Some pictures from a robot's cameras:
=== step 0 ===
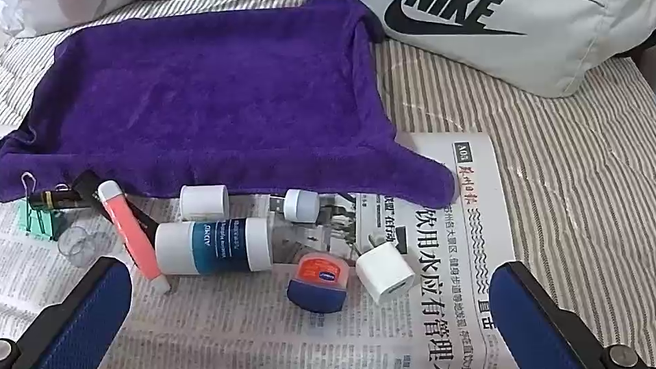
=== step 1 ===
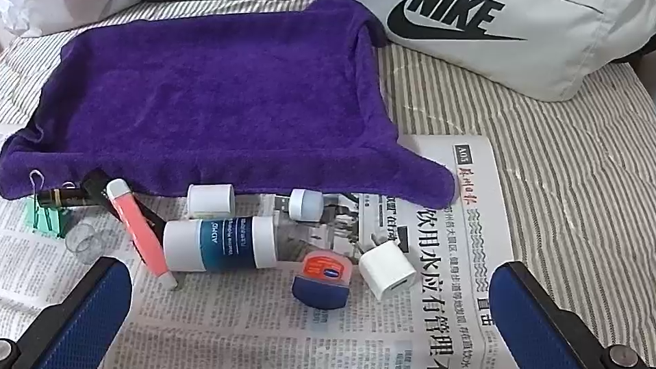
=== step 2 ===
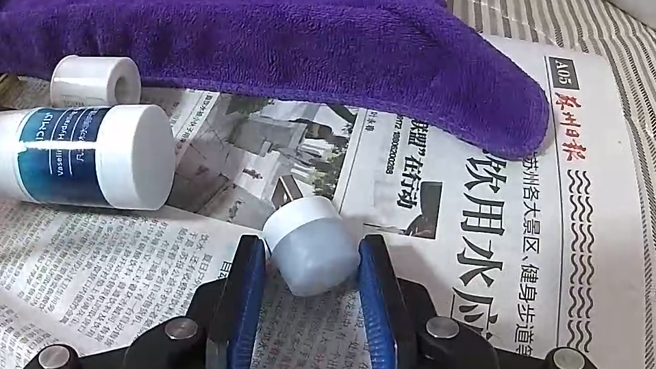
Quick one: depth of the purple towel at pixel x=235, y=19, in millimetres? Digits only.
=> 153
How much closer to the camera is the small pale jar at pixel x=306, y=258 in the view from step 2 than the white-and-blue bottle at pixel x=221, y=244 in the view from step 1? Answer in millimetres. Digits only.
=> 153
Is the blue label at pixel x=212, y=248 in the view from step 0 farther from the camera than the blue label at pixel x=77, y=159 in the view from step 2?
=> yes
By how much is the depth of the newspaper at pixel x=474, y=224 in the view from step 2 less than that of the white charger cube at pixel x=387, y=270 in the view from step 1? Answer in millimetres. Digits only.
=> 126
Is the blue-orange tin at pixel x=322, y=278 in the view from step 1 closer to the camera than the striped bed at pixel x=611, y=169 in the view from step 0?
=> yes
